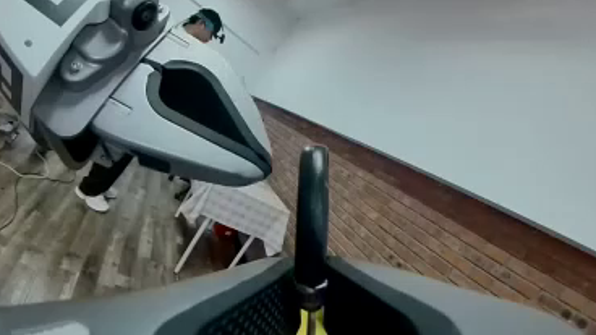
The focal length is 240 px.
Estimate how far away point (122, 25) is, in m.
0.108
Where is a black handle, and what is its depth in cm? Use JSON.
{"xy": [313, 183], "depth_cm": 10.2}
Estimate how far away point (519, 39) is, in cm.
113.6
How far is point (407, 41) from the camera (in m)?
1.882
